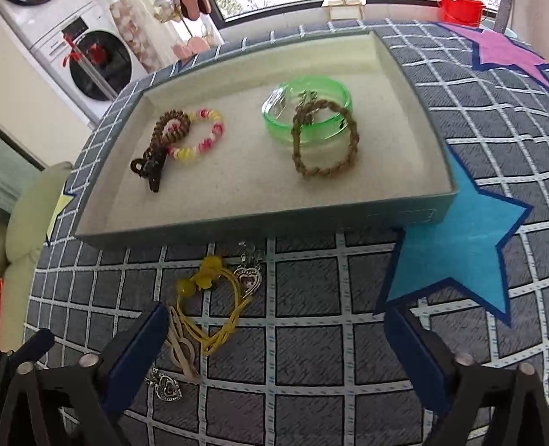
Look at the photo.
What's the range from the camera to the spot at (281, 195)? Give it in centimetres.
17.9 centimetres
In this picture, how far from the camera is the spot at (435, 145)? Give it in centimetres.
13.3 centimetres
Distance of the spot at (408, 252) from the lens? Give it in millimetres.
139 millimetres
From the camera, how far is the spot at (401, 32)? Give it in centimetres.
25.0 centimetres
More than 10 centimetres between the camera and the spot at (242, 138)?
yes
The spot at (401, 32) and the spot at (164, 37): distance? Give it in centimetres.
180.7 centimetres
